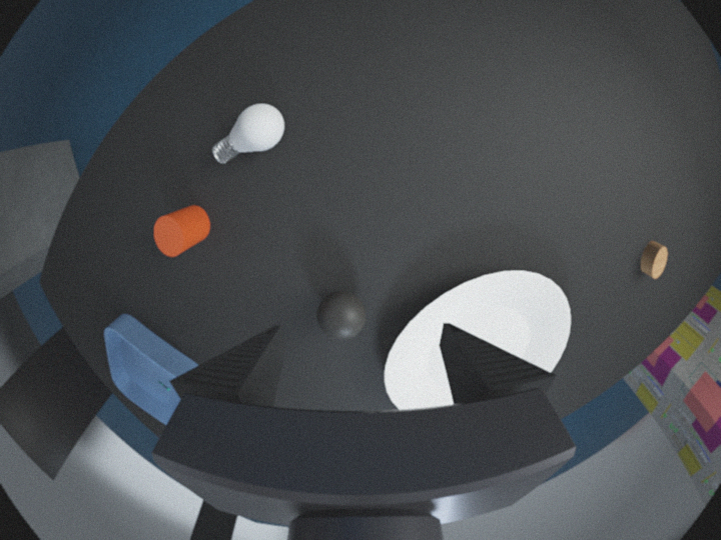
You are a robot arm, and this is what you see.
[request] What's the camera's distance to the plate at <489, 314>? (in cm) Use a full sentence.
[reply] From the lens, the plate at <489, 314> is about 22.5 cm away.
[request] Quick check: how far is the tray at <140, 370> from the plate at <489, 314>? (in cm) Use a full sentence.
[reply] Measured in 3D, the distance from the tray at <140, 370> to the plate at <489, 314> is 48.9 cm.
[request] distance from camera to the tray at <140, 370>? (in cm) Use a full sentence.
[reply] Relative to the camera, the tray at <140, 370> sits at a depth of 28.7 cm.
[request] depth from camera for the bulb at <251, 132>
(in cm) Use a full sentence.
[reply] The range from the camera to the bulb at <251, 132> is 14.0 cm.
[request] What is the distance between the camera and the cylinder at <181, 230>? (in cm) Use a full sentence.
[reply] In camera coordinates, the cylinder at <181, 230> has a depth of 16.0 cm.
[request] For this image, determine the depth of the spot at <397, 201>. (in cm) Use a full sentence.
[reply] The distance from the camera to the spot at <397, 201> comes out to 19.0 cm.
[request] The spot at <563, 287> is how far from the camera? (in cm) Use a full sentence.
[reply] From the lens, the spot at <563, 287> is about 21.8 cm away.
